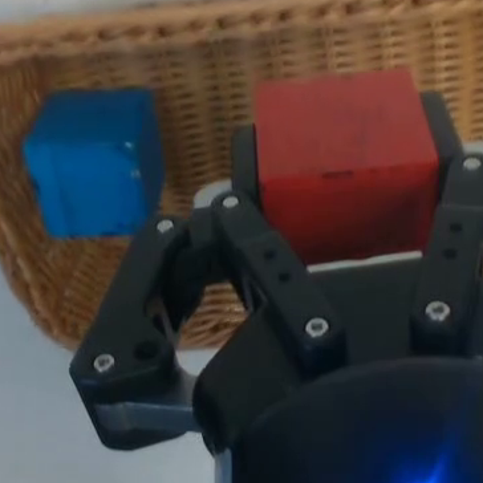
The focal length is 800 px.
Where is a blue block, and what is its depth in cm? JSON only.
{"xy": [92, 147], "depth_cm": 34.0}
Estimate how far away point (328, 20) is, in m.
0.305
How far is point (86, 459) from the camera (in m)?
0.596
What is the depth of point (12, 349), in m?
0.521
